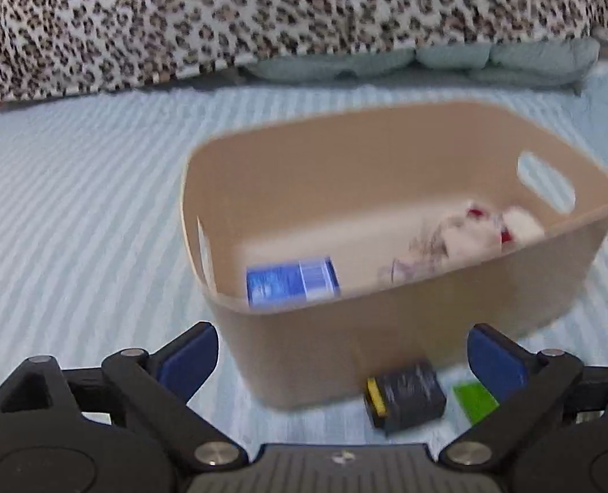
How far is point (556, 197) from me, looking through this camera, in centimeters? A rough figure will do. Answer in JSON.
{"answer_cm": 43}

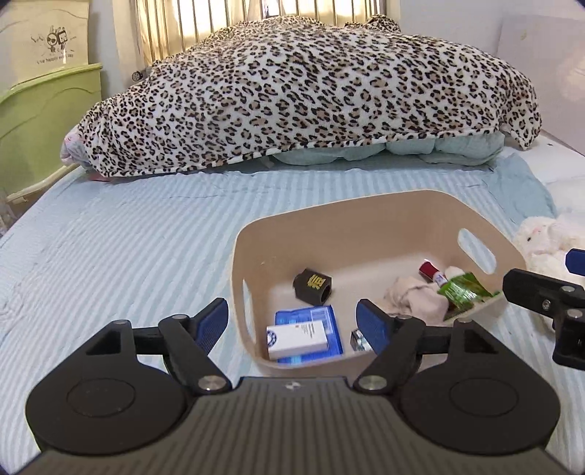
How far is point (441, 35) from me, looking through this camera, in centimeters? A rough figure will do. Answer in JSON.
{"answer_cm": 88}

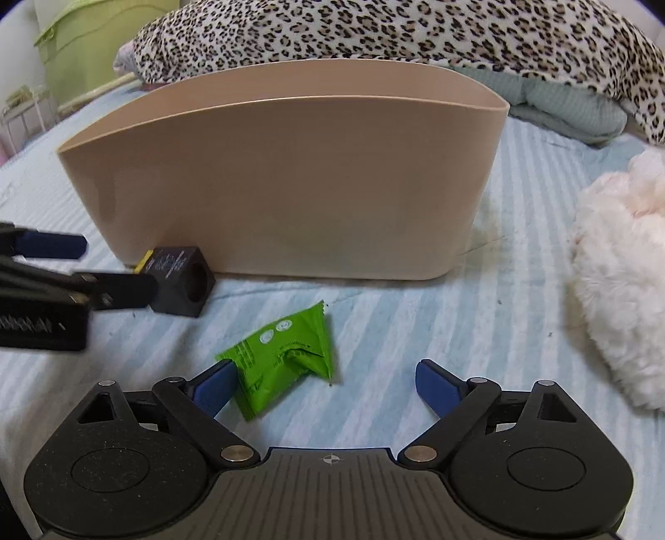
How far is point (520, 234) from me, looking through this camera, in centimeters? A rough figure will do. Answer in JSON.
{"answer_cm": 22}

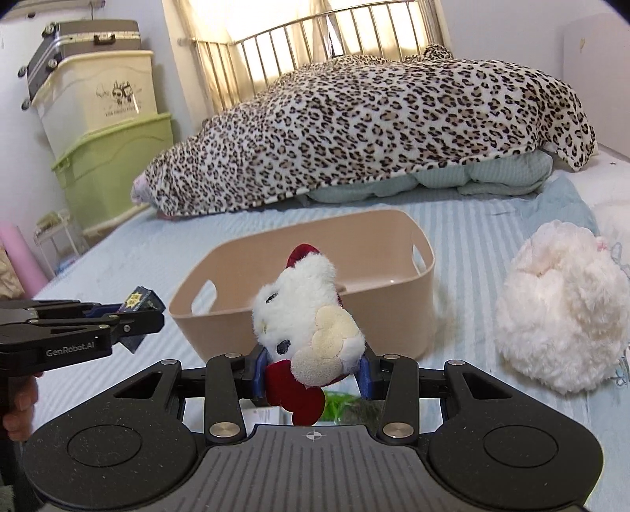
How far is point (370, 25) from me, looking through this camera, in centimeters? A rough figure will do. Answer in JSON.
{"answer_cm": 136}

